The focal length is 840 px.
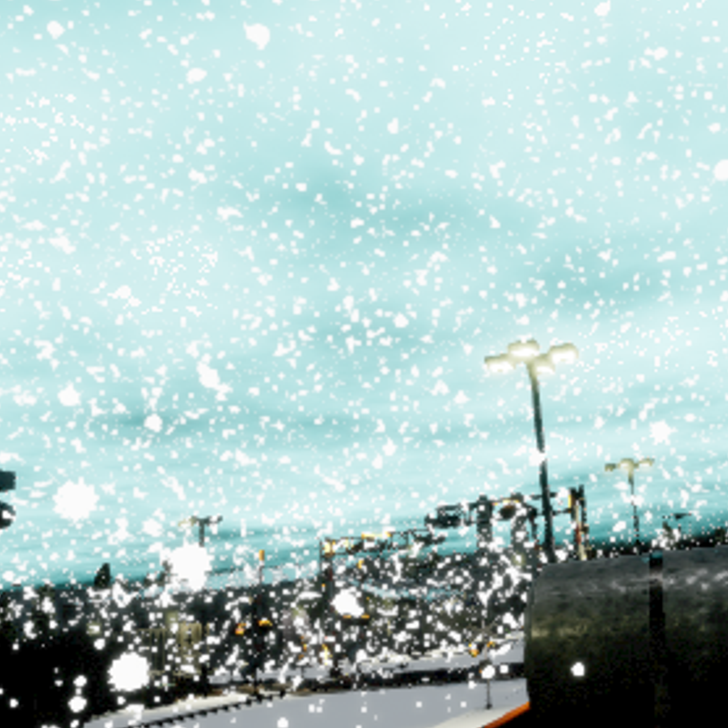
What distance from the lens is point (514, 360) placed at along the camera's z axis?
73.6 feet

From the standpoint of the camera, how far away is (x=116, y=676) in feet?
11.6

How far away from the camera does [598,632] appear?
281 inches

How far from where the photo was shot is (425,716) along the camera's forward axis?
28.8 meters

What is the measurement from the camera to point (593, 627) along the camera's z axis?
7184 mm

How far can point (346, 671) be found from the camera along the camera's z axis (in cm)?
5831

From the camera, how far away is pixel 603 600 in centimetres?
731

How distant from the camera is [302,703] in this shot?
3992 cm
